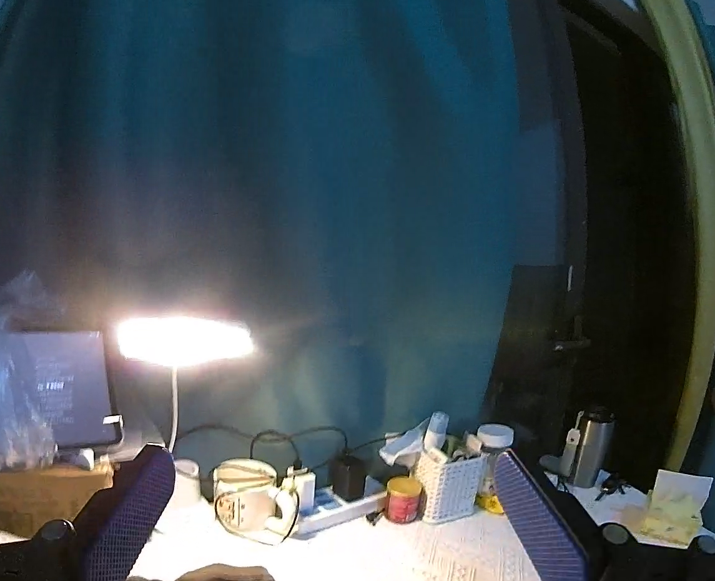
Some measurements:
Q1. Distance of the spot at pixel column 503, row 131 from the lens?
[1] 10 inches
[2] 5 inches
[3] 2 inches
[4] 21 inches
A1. 4

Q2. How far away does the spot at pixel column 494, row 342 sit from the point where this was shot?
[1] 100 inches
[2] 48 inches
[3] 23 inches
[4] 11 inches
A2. 3

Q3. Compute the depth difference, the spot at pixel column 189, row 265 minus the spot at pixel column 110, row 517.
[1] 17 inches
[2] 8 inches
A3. 1

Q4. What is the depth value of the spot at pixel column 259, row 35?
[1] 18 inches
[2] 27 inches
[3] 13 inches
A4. 1

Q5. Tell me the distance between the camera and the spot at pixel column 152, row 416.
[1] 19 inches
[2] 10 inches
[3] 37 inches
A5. 1

